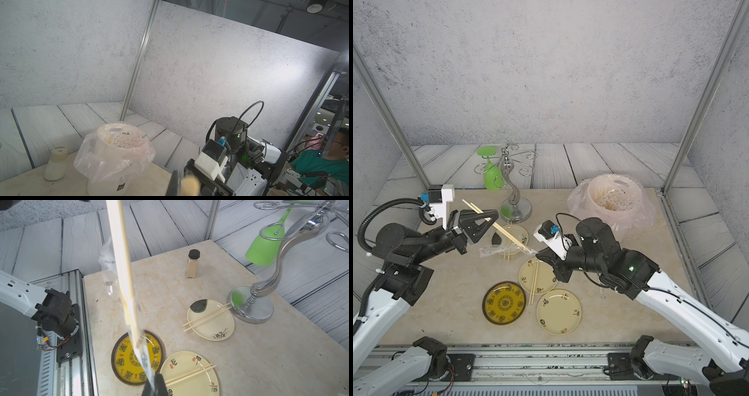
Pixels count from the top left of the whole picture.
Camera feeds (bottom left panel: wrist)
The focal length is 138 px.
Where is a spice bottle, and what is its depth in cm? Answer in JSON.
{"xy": [192, 264], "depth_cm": 54.2}
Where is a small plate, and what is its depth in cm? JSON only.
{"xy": [215, 325], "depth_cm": 45.2}
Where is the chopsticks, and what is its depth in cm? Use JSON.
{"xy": [120, 239], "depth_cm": 6.6}
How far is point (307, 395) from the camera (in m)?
0.334
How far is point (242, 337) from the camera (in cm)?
42.7
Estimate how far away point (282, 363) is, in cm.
37.9
